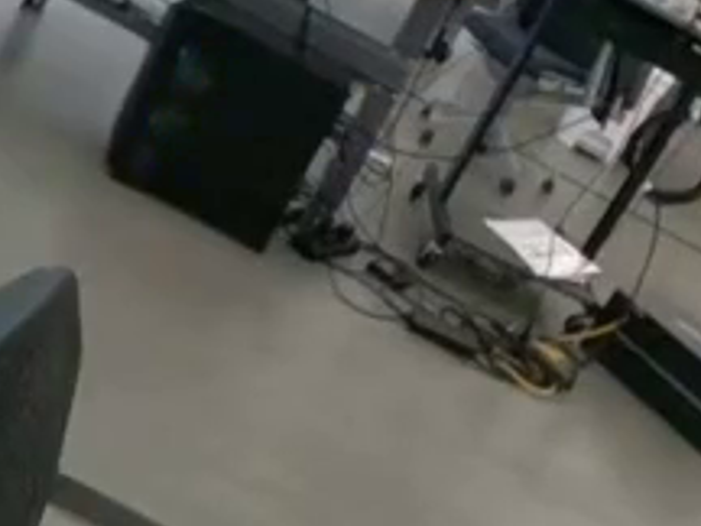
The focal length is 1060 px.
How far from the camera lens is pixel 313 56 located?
2.389 m

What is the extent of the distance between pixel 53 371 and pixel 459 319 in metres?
2.389

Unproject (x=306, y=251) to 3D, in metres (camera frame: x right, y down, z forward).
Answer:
(-0.099, -0.030, 2.414)

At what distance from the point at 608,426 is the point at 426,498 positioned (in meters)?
0.687

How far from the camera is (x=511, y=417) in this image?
2199 millimetres

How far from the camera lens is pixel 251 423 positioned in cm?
176.9

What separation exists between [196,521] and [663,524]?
1011mm

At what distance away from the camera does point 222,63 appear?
2.338 metres

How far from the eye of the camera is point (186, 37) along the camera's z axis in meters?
2.295

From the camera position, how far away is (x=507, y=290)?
2724 millimetres

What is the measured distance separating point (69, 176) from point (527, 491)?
3.573 ft

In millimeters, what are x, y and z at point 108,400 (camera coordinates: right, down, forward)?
(-368, 206, 1651)

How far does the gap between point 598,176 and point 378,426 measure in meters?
1.922

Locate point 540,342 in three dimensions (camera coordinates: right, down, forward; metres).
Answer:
(0.450, 0.183, 2.556)

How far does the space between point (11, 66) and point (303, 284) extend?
0.880 m

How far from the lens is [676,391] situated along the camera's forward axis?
2.699m

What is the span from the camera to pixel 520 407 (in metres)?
2.260

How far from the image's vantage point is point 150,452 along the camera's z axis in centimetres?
160.3

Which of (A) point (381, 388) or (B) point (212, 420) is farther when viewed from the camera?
(A) point (381, 388)
